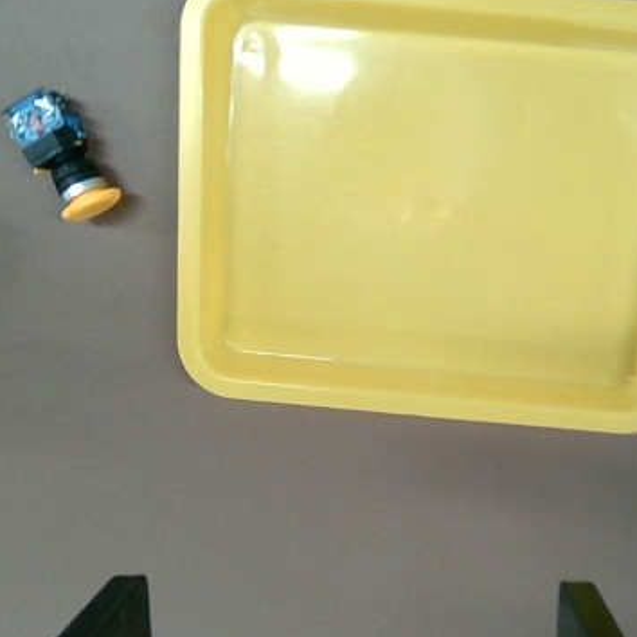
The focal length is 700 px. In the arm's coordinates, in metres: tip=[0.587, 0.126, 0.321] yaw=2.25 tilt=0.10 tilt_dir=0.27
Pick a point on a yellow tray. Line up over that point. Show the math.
Yellow tray: at (457, 403)
Going straight down, the gripper lands at: (403, 333)
Gap right in the image ≈ 0.037 m
Gap up in the image ≈ -0.045 m
Image right, in the arm's axes = (cos(yaw), sin(yaw)) = (cos(2.25), sin(2.25)) = (-0.628, 0.778)
Image up, in the arm's axes = (-sin(yaw), cos(yaw)) = (-0.778, -0.628)
Move = gap right × image right + gap up × image up = 0.037 × (-0.628, 0.778) + (-0.045) × (-0.778, -0.628) = (0.012, 0.057) m
Target = tip + move = (0.587, 0.126) + (0.012, 0.057) = (0.599, 0.183) m
Distance to move = √(0.012² + 0.057²) = 0.058 m
Lined up already (within 0.02 m)? 0.058 ≥ 0.02, so no
